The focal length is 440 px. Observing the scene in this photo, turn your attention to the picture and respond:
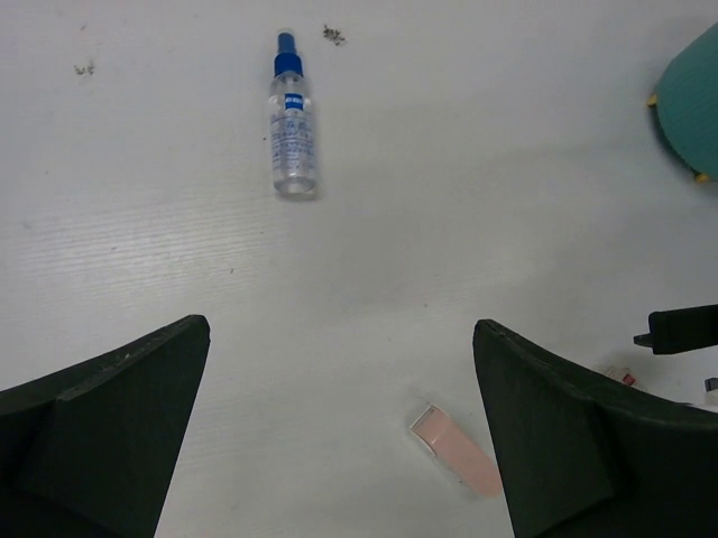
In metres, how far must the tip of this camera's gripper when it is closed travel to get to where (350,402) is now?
0.18

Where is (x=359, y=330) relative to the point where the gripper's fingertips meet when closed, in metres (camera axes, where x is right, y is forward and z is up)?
(0.009, 0.177, -0.023)

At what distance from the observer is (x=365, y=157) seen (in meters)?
0.36

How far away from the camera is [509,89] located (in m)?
0.40

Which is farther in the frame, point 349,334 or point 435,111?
point 435,111

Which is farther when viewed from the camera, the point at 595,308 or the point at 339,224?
the point at 595,308

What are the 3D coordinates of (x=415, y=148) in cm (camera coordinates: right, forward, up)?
(5.1, 36.8, 10.7)

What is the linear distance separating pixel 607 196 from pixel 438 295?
192 millimetres

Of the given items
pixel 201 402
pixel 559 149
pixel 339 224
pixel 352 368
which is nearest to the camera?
pixel 201 402

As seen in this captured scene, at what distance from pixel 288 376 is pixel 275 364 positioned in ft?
0.04

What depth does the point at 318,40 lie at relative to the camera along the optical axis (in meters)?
0.37

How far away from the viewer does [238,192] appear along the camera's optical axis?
331 millimetres

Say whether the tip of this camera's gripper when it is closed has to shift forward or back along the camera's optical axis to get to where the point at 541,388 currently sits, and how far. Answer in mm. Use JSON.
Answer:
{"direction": "back", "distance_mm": 54}

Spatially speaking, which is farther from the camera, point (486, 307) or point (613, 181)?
point (613, 181)

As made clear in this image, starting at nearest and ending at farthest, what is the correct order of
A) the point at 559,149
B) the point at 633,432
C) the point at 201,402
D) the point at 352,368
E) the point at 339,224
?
1. the point at 633,432
2. the point at 201,402
3. the point at 352,368
4. the point at 339,224
5. the point at 559,149

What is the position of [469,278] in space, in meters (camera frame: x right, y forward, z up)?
(0.092, 0.352, -0.002)

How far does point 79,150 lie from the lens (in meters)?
0.32

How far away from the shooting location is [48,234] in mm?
300

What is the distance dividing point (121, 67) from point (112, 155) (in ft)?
0.24

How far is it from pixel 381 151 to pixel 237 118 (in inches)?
4.65

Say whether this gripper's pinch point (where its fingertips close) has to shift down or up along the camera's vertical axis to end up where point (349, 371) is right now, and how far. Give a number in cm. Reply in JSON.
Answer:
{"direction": "down", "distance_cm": 5.3}

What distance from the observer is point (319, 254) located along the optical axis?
1.092 ft

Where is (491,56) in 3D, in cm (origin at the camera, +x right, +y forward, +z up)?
(12.7, 40.3, 20.3)

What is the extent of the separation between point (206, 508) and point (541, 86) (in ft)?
1.45

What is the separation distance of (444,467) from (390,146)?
0.25m

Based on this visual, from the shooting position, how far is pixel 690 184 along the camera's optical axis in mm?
414

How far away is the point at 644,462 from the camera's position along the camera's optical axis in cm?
6.2
